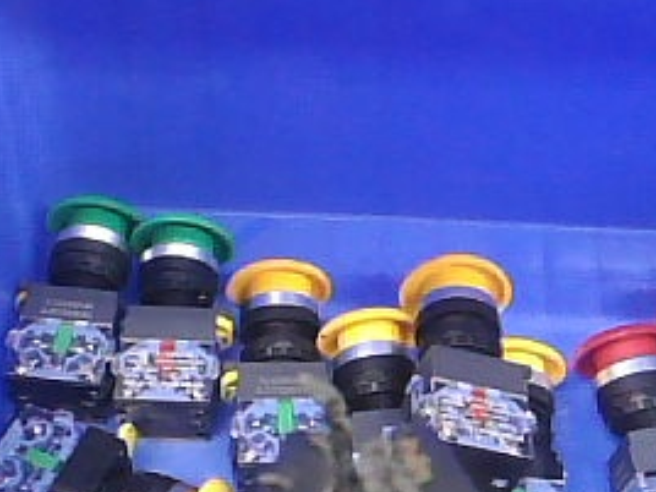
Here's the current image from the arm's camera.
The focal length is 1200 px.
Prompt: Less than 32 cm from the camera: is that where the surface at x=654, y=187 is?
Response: no

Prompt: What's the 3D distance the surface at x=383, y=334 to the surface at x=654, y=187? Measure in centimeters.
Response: around 13.0 cm

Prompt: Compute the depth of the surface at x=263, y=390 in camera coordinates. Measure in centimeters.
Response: around 40.6 cm

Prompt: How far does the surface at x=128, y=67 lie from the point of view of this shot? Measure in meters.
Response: around 0.422 m

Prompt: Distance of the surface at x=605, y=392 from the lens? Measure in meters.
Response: around 0.412 m

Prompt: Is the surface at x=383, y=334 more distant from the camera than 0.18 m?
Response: yes

